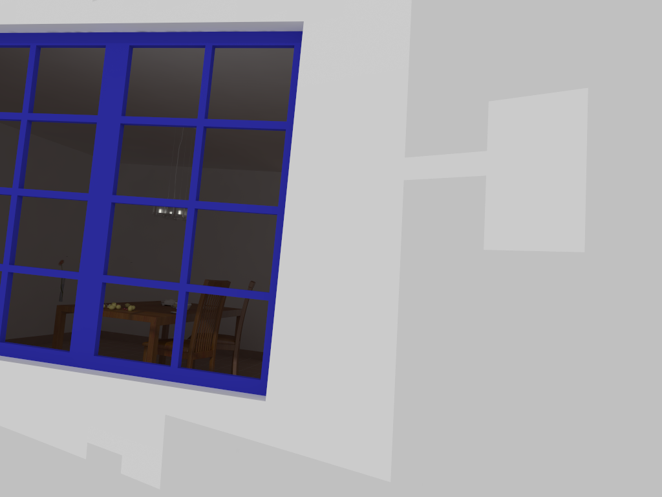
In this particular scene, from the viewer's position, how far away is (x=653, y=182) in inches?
73.2

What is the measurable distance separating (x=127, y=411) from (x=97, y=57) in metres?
2.64

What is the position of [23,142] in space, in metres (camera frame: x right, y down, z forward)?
(-1.35, -0.47, 2.53)

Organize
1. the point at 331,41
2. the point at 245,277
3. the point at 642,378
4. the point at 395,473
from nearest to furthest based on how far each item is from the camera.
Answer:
the point at 642,378
the point at 395,473
the point at 331,41
the point at 245,277

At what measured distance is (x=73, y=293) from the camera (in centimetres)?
766

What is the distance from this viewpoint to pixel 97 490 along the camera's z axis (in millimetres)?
2240

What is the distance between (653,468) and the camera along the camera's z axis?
181 cm

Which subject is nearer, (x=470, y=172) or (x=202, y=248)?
(x=470, y=172)

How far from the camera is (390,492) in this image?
78.1 inches

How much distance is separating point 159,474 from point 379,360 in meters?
0.96

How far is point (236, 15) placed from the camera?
2240 mm

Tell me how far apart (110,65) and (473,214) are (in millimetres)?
1649

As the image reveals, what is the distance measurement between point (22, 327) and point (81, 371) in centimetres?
526

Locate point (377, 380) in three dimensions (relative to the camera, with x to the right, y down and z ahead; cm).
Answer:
(16, 46, 202)

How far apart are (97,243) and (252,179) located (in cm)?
543

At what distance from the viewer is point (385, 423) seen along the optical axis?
2.00 metres

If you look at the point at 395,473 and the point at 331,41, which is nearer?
the point at 395,473

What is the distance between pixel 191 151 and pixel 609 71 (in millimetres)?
5573

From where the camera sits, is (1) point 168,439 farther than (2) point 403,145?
Yes

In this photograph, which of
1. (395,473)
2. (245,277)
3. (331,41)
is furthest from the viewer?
(245,277)

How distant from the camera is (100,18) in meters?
2.38

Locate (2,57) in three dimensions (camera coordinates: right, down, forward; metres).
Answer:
(-2.32, -1.35, 4.06)

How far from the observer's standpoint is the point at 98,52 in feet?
12.3
